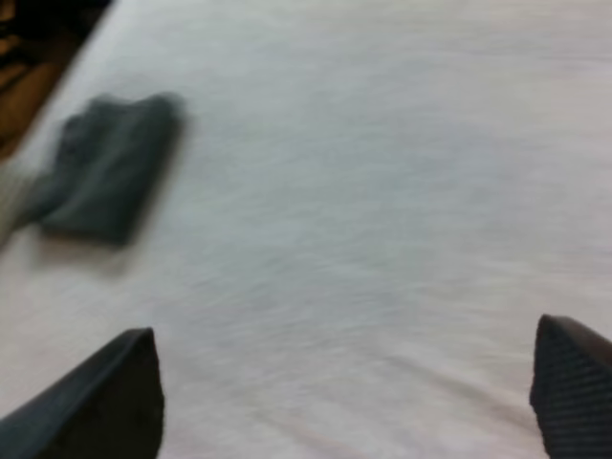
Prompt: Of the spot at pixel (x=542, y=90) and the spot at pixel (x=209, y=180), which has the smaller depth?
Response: The spot at pixel (x=542, y=90)

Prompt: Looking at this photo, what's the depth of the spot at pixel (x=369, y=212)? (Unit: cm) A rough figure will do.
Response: 44 cm

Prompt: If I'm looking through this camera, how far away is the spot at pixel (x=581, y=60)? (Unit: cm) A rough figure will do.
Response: 42 cm

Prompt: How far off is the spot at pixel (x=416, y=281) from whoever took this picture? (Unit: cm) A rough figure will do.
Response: 41 cm

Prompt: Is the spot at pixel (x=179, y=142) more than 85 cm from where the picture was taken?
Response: No

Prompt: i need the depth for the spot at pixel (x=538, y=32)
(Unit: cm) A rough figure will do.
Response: 44 cm

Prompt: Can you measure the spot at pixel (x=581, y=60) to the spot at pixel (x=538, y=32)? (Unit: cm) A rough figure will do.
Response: 4 cm

